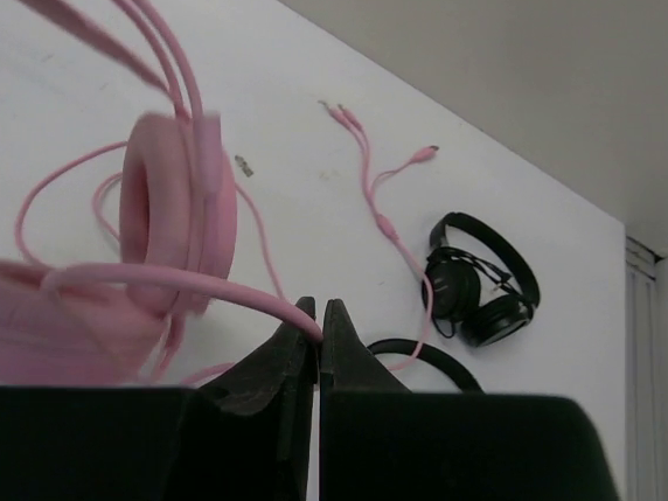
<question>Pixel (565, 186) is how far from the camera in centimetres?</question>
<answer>74.0</answer>
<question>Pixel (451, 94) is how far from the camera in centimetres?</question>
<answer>69.9</answer>
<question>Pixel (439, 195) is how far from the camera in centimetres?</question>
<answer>61.9</answer>
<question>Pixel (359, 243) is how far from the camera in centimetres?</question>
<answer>53.2</answer>
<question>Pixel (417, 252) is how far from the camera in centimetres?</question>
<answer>55.7</answer>
